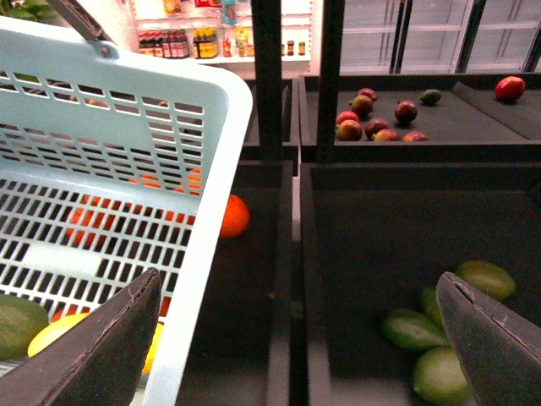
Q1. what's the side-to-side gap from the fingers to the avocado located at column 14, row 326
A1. 25.6 cm left

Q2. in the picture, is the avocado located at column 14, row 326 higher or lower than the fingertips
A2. lower

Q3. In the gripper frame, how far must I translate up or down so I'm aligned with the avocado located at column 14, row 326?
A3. 19.2 cm down

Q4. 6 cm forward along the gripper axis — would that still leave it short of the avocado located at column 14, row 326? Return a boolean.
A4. true

